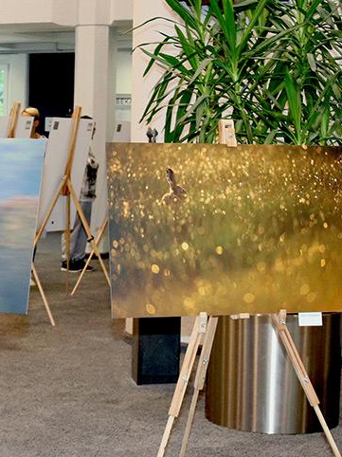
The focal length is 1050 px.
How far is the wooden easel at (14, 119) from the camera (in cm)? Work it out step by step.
Edge pixels: (16, 100), (9, 138)
Physical size ≈ 30.3 cm
Apparent size = sqrt((16 - 9)^2 + (138 - 100)^2) = 39 px
Depth = focal length * physical size / apparent size = 1050 * 30.3 / 39 = 815.8 cm
